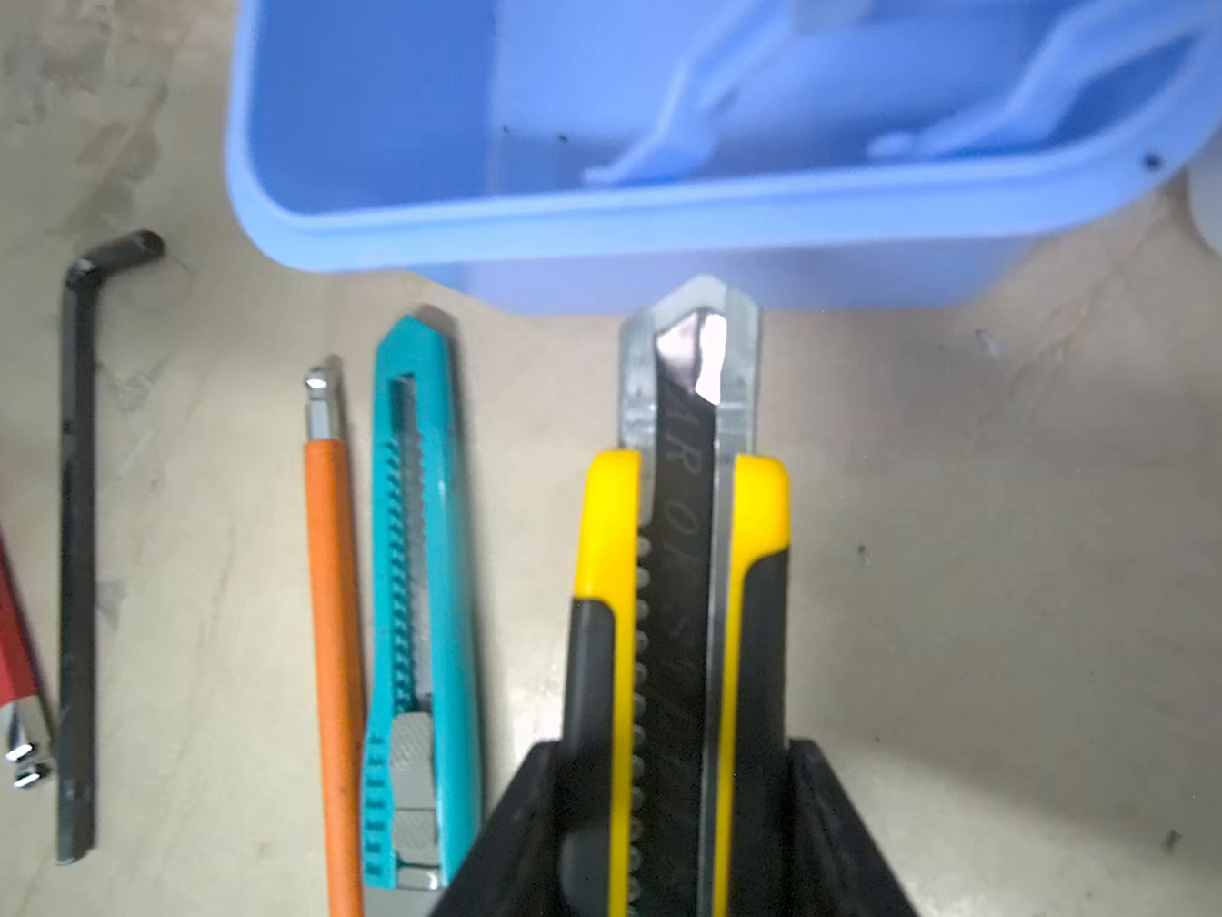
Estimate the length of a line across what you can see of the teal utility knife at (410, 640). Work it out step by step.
Actual size ≈ 2.8 cm
Edges: (373, 639), (472, 642)
Size in the image = √((472 - 373)² + (642 - 639)²) = 99 px
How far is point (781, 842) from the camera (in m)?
0.073
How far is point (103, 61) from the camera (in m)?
0.245
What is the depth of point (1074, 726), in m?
0.129
